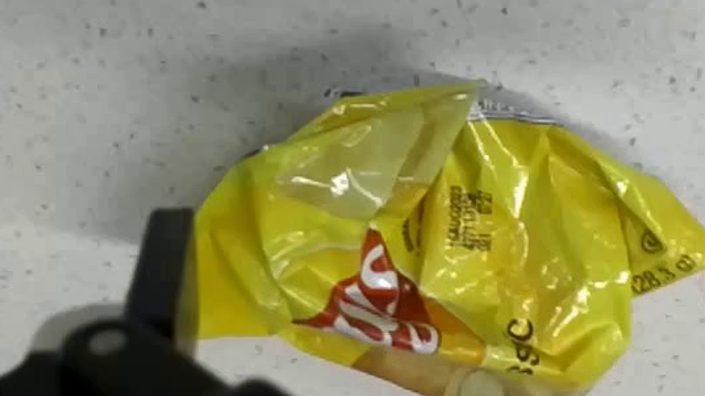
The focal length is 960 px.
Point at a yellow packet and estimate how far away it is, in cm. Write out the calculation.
Pixel: (463, 263)
Endpoints: (221, 181), (643, 293)
Apparent size = sqrt((643 - 221)^2 + (293 - 181)^2) = 437 px
Actual size: about 12.5 cm
Distance from the camera = focal length * actual size / apparent size = 960 * 12.5 / 437 = 27.5 cm
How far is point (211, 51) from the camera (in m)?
0.27
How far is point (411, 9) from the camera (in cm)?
25.8
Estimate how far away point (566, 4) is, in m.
0.25
